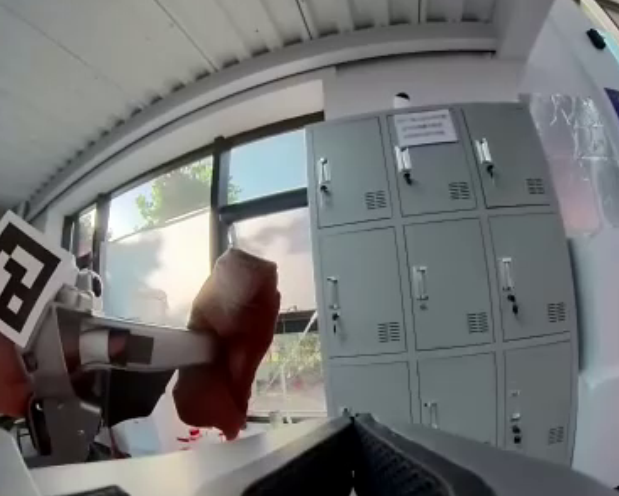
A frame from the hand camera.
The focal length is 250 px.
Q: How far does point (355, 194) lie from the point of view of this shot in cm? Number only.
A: 87.9
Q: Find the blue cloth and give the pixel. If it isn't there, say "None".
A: None
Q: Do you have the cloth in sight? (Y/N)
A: Y
